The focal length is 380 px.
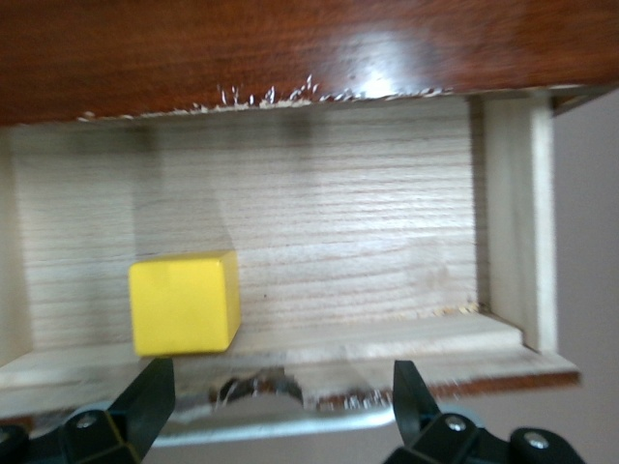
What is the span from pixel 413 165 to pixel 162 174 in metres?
0.161

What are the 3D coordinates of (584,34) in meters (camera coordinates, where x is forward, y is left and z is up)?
(0.160, -0.118, 0.086)

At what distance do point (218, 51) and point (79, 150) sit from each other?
137 millimetres

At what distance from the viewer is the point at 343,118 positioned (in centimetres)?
24.1

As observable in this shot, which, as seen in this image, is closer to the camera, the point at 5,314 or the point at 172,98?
the point at 172,98

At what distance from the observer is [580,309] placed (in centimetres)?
28.6

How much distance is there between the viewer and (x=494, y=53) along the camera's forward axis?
0.520 feet

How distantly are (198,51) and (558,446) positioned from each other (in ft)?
0.584

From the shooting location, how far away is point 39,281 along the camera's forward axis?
0.776ft

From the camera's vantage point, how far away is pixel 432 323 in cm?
23.6

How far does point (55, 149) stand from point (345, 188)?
185 mm

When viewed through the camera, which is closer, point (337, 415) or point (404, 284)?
point (337, 415)

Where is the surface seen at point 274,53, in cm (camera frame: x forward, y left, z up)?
(15.4, 1.6, 7.4)

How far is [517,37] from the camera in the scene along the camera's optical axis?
0.159m

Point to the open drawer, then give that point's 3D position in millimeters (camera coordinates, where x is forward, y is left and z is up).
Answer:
[319,243], at (243, -5, -6)

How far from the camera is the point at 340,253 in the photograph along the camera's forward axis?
0.244 metres

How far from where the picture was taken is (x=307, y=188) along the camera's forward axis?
242 mm

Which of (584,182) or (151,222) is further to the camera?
(584,182)
